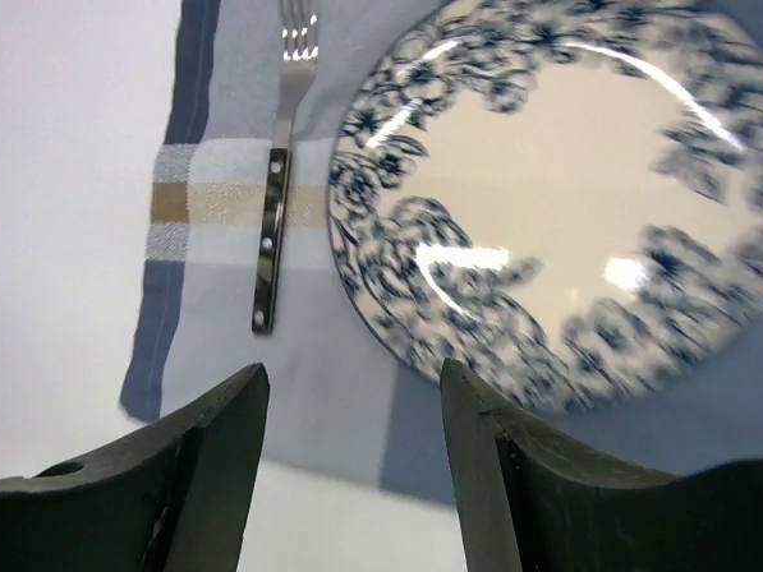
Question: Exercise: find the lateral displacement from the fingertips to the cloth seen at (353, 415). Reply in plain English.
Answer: Probably 0.5 cm to the left.

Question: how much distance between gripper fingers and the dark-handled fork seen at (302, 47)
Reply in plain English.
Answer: It measures 23.9 cm.

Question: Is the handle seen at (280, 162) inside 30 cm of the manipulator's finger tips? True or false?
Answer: true

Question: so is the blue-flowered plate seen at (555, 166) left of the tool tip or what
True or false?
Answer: false

